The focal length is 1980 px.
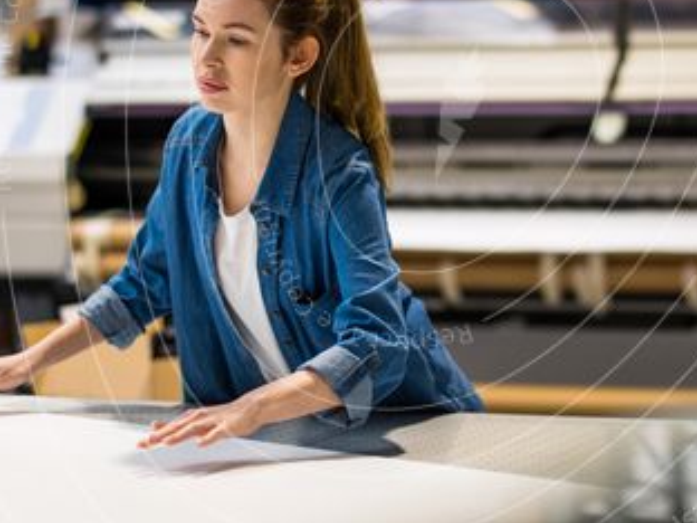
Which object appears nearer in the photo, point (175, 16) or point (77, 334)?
point (77, 334)

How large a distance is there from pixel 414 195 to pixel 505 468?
125 inches

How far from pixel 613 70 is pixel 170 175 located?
2.66 m

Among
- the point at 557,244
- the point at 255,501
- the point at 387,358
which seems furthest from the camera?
the point at 557,244

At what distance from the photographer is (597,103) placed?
16.3 feet

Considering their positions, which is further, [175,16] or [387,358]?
[175,16]

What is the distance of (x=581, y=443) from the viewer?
7.00 ft

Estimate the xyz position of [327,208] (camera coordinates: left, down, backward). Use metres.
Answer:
(0.03, -0.06, -2.38)

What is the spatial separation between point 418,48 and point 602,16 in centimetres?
62

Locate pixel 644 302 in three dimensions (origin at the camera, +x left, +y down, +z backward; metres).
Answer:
(-0.76, 0.11, -5.05)

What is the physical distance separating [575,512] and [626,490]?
0.12 metres

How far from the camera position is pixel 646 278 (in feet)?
16.3

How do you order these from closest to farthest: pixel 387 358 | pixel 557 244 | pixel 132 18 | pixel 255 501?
pixel 255 501 < pixel 387 358 < pixel 557 244 < pixel 132 18

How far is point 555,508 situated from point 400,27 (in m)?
3.84

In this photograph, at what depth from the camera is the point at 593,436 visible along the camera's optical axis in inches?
85.8

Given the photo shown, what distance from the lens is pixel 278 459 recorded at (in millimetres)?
2026

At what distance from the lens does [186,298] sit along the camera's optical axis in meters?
2.47

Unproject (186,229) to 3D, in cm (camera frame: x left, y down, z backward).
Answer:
(20, -4, -248)

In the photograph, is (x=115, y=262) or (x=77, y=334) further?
(x=115, y=262)

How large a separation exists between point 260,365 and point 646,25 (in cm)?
301

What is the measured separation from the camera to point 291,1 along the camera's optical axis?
2.45 metres

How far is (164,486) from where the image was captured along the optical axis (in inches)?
74.9

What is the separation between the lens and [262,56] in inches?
97.0
